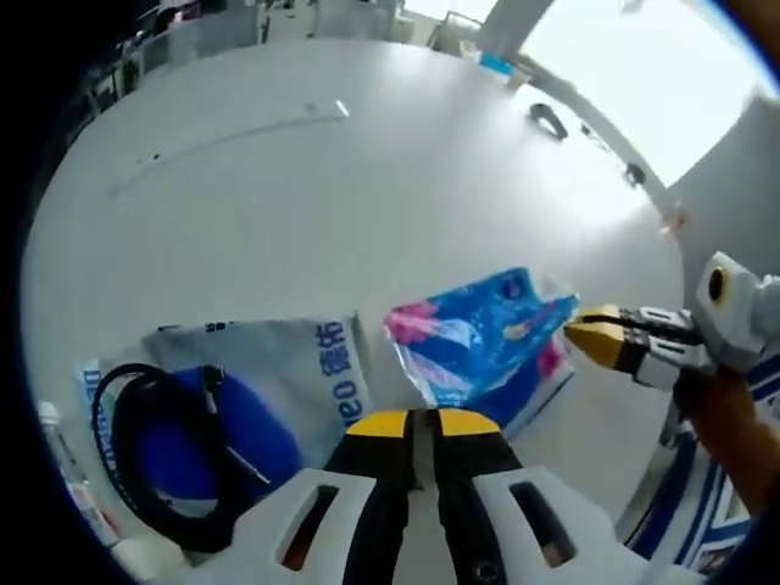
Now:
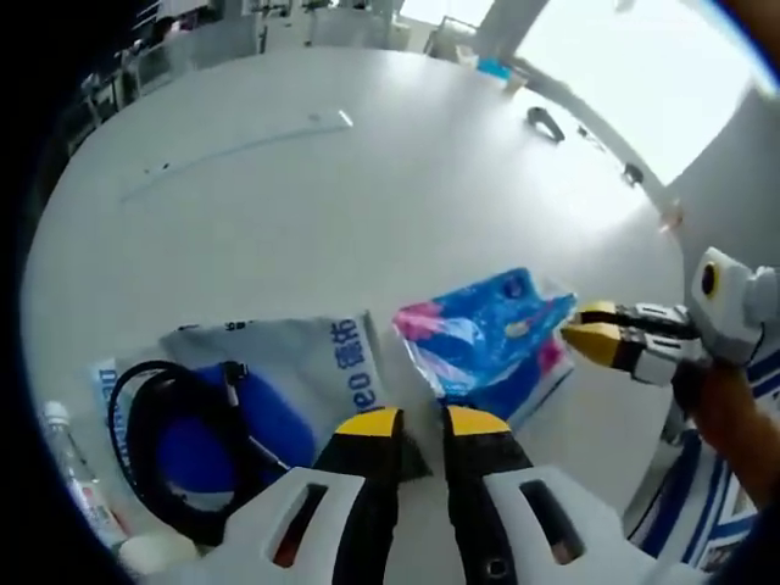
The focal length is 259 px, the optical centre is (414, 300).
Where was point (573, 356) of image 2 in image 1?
[574, 359]
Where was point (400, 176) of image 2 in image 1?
[396, 167]
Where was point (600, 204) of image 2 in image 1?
[603, 203]
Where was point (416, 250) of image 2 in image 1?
[411, 246]
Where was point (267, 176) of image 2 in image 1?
[257, 166]
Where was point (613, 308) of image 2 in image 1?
[617, 312]
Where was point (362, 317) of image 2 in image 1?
[350, 319]
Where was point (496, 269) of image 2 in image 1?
[495, 268]
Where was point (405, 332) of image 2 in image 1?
[396, 334]
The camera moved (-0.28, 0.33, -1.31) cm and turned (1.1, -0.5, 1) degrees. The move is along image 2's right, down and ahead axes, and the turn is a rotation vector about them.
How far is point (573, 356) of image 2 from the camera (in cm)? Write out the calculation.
Same point in image 1: (574, 359)
Lens distortion: too large to triangulate
Estimated depth ≈ 21.0 cm
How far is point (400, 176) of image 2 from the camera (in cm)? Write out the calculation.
Same point in image 1: (396, 167)
Lens distortion: too large to triangulate
Estimated depth ≈ 23.8 cm
